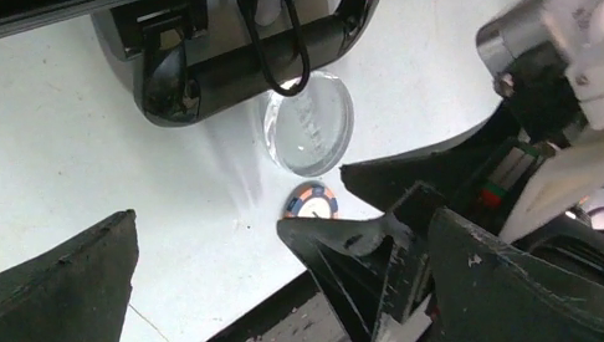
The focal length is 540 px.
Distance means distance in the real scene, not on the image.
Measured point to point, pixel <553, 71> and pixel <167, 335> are 208 millimeters apart.
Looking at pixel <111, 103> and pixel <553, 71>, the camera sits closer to pixel <553, 71>.
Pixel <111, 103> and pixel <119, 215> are 94 millimeters apart.
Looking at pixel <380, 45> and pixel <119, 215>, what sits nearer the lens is pixel <119, 215>.
